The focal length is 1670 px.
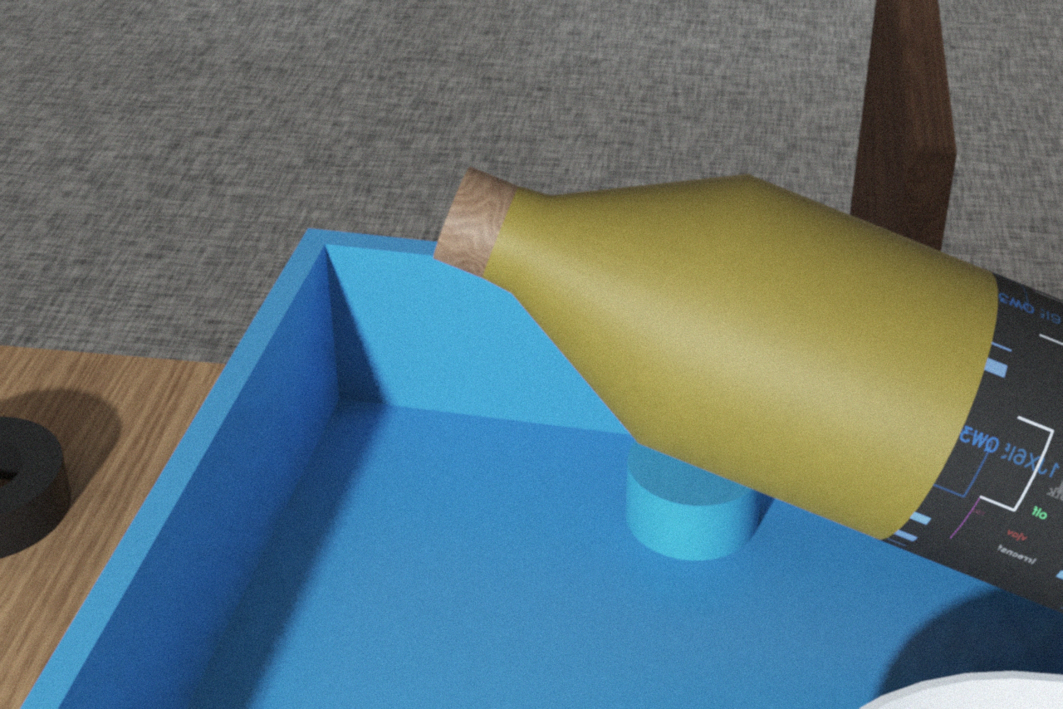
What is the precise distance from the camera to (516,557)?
587 millimetres

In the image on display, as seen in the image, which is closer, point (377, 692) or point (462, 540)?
point (377, 692)

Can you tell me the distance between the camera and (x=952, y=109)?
2855mm

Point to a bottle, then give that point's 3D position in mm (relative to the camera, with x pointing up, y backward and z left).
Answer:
[800, 357], at (-1, -463, -74)

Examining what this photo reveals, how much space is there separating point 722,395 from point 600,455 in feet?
0.552

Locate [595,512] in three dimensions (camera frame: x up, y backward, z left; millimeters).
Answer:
(-57, -606, -23)

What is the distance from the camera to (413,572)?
22.88 inches

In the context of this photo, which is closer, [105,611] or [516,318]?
[105,611]

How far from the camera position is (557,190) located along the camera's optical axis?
2.641 meters

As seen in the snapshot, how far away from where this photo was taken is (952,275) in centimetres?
48.2

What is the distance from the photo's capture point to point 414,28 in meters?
3.128

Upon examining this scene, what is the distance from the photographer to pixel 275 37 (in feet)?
10.169

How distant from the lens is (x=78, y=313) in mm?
2371

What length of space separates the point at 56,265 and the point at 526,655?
2061mm

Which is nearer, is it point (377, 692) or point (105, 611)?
point (105, 611)

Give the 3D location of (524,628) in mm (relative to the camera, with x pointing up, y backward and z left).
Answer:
(-91, -559, 2)

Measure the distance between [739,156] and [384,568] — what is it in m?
2.214

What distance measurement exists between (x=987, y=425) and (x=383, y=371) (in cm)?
26.1
